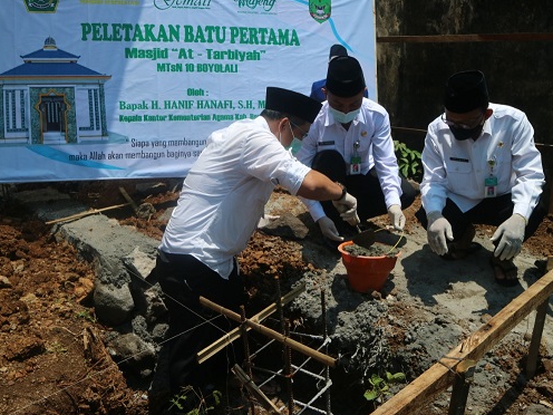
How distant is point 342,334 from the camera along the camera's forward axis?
3559 mm

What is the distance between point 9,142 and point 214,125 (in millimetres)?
1691

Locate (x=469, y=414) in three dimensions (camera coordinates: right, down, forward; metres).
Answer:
(0.99, 1.06, 2.96)

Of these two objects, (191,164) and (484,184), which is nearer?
(484,184)

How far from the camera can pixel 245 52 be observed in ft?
17.3

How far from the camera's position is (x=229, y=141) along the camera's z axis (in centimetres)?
337

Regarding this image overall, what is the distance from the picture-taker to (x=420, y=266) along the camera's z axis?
4156 mm

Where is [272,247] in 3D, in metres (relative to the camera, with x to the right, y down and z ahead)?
(-0.03, 0.30, 4.34)

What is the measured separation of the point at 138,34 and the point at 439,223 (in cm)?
299

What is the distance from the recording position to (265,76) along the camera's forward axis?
5356 millimetres

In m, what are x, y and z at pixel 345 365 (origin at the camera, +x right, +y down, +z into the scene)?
(0.43, 0.99, 3.61)

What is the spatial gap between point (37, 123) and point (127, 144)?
0.72 metres

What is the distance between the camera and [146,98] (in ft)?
16.2

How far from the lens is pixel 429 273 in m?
4.04

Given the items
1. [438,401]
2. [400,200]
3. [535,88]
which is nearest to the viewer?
[438,401]

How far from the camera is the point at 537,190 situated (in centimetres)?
361

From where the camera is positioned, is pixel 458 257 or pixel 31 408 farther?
pixel 458 257

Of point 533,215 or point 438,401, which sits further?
point 533,215

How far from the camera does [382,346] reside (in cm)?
343

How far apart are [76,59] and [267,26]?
1748 mm

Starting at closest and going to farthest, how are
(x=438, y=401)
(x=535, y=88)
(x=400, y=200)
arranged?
(x=438, y=401) → (x=400, y=200) → (x=535, y=88)

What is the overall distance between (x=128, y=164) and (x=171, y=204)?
0.51 meters

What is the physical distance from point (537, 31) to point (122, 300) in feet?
14.5
